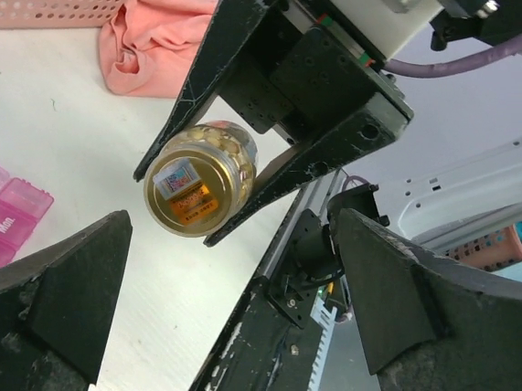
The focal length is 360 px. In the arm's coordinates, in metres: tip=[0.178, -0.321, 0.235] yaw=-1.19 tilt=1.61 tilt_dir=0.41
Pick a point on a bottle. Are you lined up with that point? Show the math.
Bottle: pixel (199, 180)
Going straight down, the gripper lands at: (232, 217)
Offset right in the image ≈ -0.019 m
Offset up in the image ≈ 0.010 m
Image right, in the arm's axes = (cos(yaw), sin(yaw)) = (cos(-1.19), sin(-1.19)) = (0.372, -0.928)
Image up, in the arm's axes = (-sin(yaw), cos(yaw)) = (0.928, 0.372)
Move = offset right × image right + offset up × image up = -0.019 × (0.372, -0.928) + 0.010 × (0.928, 0.372) = (0.002, 0.021) m
New position = tip + move = (0.178, -0.321) + (0.002, 0.021) = (0.180, -0.300) m
Length of the move = √(0.002² + 0.021²) = 0.021 m
Lined up (within 0.02 m)? 0.021 ≥ 0.02, so no
